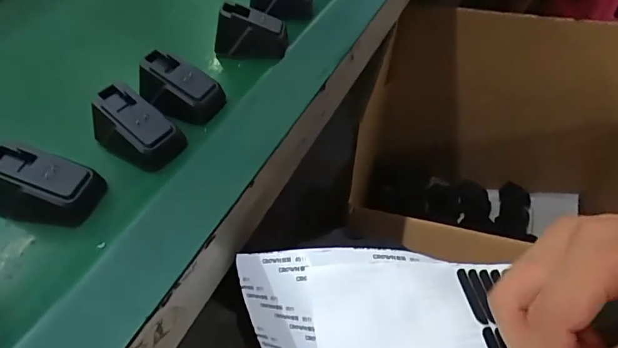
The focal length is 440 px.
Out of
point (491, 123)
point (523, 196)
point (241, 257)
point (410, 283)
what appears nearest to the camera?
point (410, 283)

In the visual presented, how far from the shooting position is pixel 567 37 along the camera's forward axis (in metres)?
1.046

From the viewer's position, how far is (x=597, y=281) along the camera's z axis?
7.23 inches

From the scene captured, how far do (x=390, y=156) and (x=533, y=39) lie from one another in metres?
0.427

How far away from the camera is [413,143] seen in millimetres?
1069

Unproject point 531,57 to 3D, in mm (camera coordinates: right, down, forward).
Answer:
(537, -280, 1052)

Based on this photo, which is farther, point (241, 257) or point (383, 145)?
point (383, 145)

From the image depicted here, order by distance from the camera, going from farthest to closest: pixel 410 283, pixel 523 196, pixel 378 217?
1. pixel 523 196
2. pixel 378 217
3. pixel 410 283

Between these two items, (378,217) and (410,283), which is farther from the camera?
(378,217)

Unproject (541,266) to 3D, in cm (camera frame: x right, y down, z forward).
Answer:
(11.1, 4.4, 20.8)

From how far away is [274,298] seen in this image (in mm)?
289

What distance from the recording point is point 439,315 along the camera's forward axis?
26.0cm

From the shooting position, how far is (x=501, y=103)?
1.090 metres

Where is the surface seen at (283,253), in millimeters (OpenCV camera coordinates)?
(-17, 51, 281)

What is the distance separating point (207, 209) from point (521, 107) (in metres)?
1.045

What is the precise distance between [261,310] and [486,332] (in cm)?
14.5

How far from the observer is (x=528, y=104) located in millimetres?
1129

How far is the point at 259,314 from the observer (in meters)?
0.303

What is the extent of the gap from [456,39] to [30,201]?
83.9 centimetres

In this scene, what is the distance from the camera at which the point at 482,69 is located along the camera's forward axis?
3.292 ft

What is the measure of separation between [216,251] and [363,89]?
0.940 feet

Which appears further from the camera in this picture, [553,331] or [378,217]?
[378,217]

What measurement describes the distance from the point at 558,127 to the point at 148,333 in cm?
124.3
